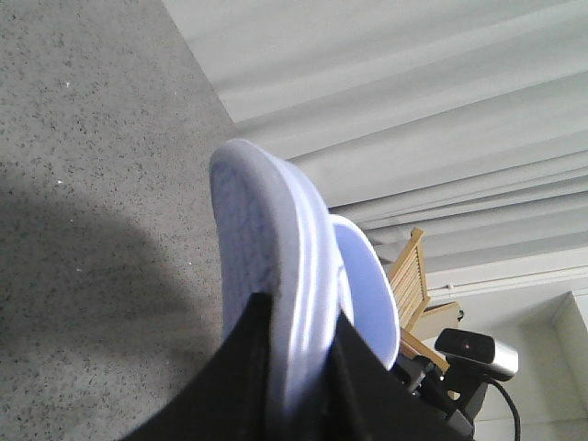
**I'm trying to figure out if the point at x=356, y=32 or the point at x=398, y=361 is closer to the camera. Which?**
point at x=398, y=361

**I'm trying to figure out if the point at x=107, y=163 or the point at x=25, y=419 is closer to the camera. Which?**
point at x=25, y=419

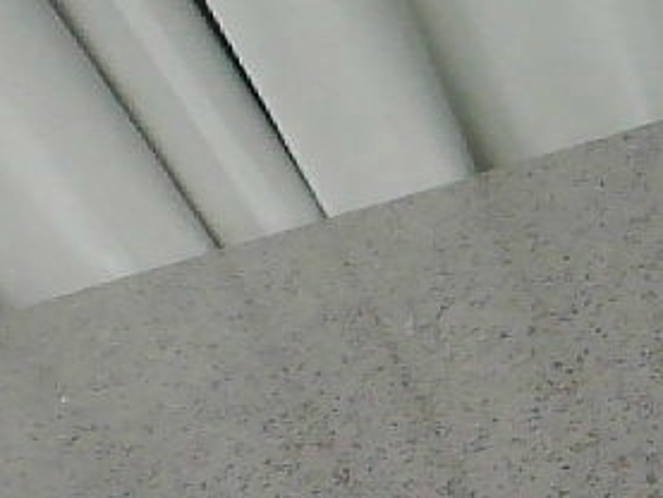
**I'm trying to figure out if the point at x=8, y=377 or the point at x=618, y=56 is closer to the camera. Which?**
point at x=618, y=56

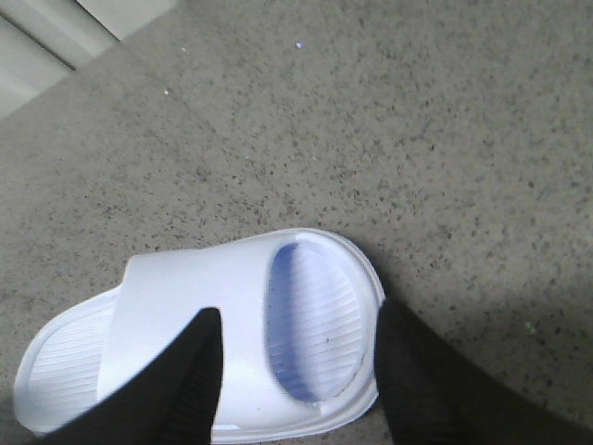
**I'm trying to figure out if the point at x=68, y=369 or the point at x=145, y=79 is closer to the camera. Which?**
point at x=68, y=369

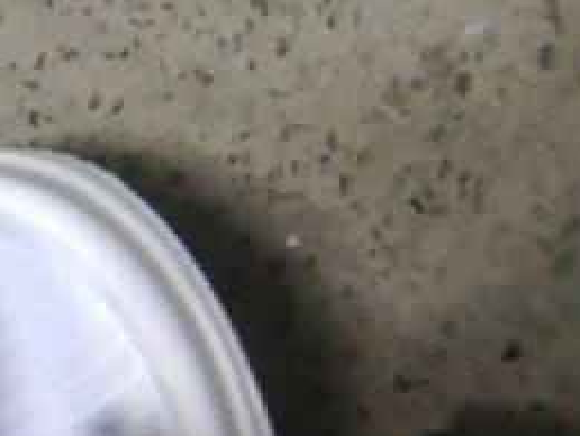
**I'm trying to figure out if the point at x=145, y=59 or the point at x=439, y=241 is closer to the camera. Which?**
point at x=439, y=241

